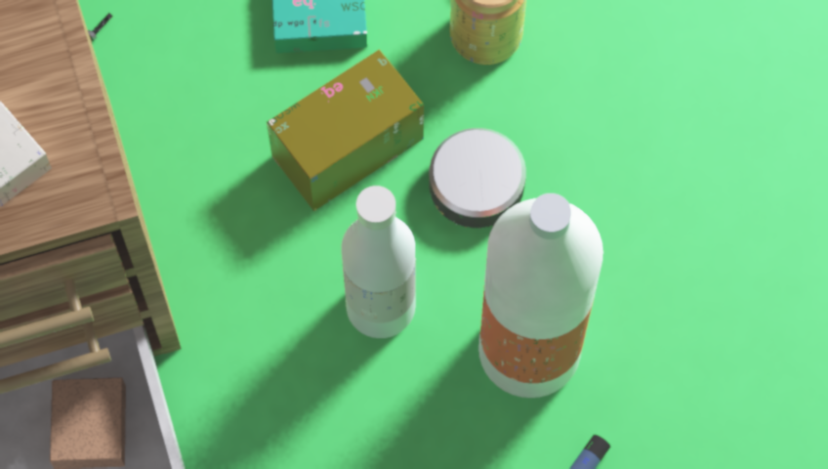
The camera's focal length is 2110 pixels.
Give me the range from the camera to the bottle at (379, 267).
Options: 0.85 metres | 3.34 metres | 1.68 metres
Answer: 1.68 metres
the depth at the box at (88, 423)?
Options: 4.14 metres | 2.69 metres | 1.75 metres
Answer: 1.75 metres
How much is the distance from the box at (88, 423) to the bottle at (379, 267)?
Options: 0.28 metres | 0.46 metres | 1.21 metres | 0.74 metres
Answer: 0.28 metres
Quick one: depth of the surface at (140, 365)?
Options: 1.80 metres | 0.53 metres | 0.98 metres | 3.31 metres
Answer: 1.80 metres
How far from the camera would you say the surface at (366, 110) is?
Options: 0.96 metres | 1.82 metres | 6.53 metres | 3.45 metres
Answer: 1.82 metres
quick q: the surface at (313, 194) under 4.3 metres from the cam?
Options: Yes | No
Answer: Yes
How far is the surface at (437, 400) located from the surface at (100, 457)?
Options: 0.63 metres | 0.13 metres | 0.29 metres | 0.06 metres
Answer: 0.29 metres
